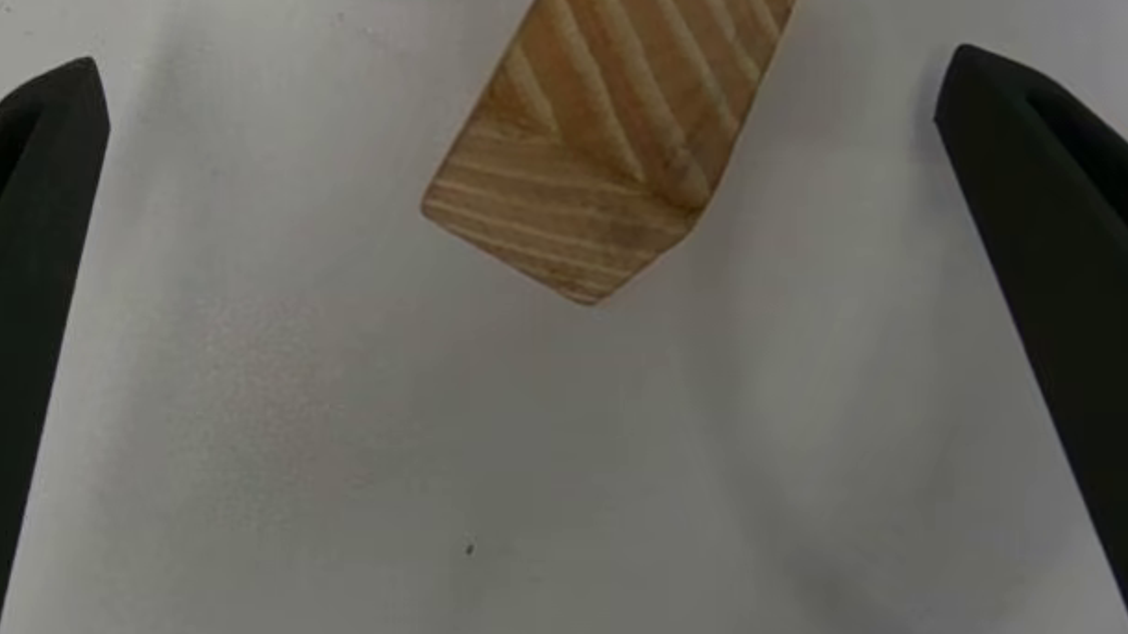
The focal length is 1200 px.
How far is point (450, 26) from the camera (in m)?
0.140
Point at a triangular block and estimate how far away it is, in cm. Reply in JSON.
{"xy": [618, 87], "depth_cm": 12.0}
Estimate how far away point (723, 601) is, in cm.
15.6
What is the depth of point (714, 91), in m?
0.122
